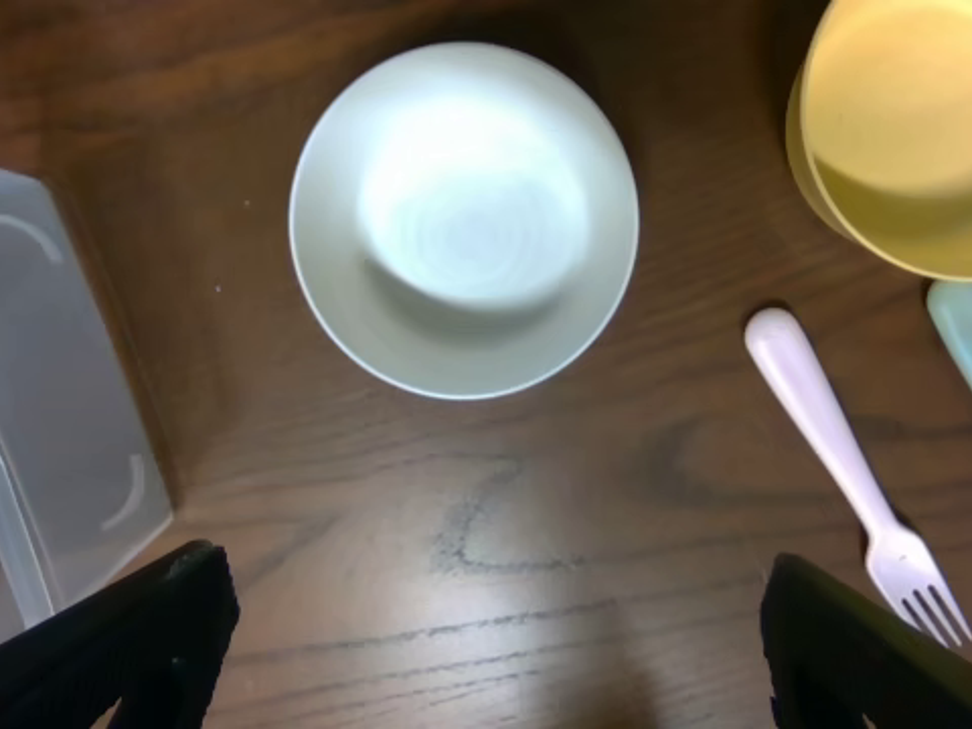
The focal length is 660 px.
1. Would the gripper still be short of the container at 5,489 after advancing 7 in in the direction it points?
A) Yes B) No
B
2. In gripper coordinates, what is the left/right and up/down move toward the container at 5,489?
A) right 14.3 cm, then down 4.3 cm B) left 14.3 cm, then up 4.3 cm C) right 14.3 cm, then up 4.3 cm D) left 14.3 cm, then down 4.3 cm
D
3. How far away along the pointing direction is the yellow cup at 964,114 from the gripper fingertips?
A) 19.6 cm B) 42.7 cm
A
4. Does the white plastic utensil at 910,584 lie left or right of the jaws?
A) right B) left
A
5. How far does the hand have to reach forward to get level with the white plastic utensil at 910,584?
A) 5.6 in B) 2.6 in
A
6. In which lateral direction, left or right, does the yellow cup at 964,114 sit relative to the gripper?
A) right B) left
A
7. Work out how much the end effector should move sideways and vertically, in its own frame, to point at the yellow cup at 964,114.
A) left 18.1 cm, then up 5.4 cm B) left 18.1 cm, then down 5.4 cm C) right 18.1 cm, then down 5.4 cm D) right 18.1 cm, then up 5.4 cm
D
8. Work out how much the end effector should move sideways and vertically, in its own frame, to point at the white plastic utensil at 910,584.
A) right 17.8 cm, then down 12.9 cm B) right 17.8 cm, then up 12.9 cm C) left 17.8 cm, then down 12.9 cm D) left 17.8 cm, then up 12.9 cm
A
